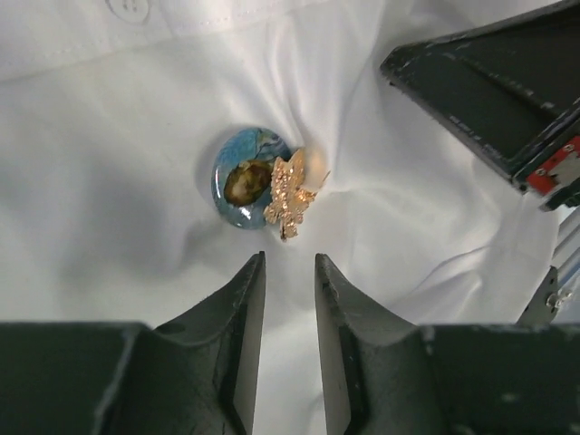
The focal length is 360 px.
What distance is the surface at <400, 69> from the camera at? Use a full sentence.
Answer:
The range from the camera to the surface at <400, 69> is 6.6 inches.
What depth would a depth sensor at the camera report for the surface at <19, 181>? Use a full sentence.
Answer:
Seen from the camera, the surface at <19, 181> lies at a depth of 4.6 inches.
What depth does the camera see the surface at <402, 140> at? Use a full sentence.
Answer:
The surface at <402, 140> appears at a camera distance of 7.7 inches.
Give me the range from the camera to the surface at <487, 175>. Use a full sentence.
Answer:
The surface at <487, 175> sits 9.3 inches from the camera.
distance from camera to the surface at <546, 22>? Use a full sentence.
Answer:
Seen from the camera, the surface at <546, 22> lies at a depth of 5.4 inches.
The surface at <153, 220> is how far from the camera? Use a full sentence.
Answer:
From the lens, the surface at <153, 220> is about 5.6 inches away.
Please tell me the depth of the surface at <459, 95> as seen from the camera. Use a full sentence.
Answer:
The range from the camera to the surface at <459, 95> is 5.9 inches.
